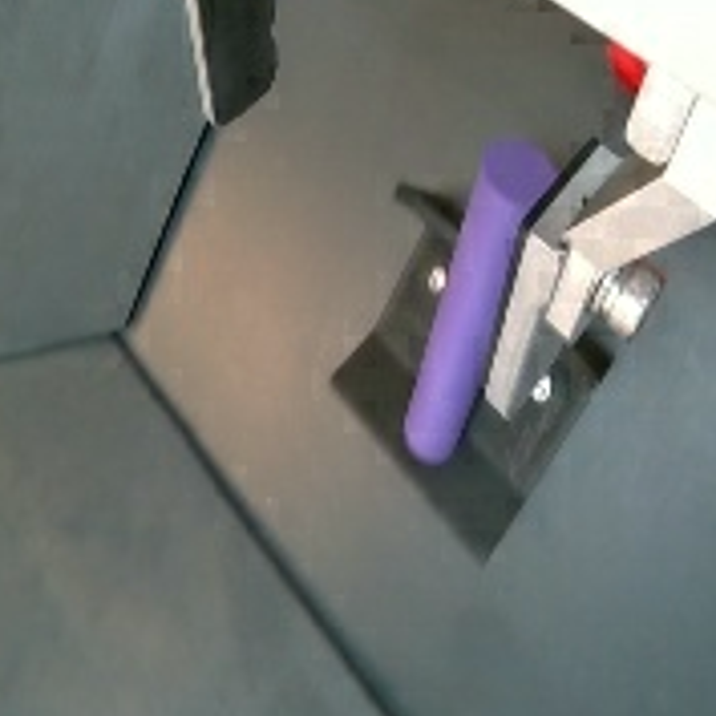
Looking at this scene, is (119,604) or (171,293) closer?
(119,604)

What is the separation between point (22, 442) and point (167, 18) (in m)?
0.260

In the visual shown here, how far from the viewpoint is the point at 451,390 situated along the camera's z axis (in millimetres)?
325

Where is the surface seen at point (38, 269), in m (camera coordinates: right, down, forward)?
(-0.242, -0.051, 0.466)

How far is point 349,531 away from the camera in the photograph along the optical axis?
42.9 cm

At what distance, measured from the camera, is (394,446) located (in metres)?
0.371

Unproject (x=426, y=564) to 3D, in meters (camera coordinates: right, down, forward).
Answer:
(0.043, 0.098, 0.406)

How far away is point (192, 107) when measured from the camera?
439mm

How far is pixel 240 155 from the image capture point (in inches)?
17.48

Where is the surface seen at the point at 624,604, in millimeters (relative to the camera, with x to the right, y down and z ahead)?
(147, 102, 356)

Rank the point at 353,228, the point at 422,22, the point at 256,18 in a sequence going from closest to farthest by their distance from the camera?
1. the point at 256,18
2. the point at 422,22
3. the point at 353,228

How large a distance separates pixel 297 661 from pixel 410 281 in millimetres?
205

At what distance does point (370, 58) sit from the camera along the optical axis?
0.396 meters

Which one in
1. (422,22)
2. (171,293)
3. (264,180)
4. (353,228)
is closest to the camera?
(422,22)

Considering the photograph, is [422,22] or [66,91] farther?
[66,91]

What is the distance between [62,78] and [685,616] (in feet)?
1.493

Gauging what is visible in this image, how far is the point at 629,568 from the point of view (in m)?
0.354

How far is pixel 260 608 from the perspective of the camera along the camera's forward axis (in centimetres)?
43.6

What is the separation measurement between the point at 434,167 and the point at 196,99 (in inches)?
6.96

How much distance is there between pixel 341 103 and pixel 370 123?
0.023 metres

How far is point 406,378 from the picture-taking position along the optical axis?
1.282 feet

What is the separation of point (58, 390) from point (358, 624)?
26.8 centimetres

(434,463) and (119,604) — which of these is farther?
(119,604)
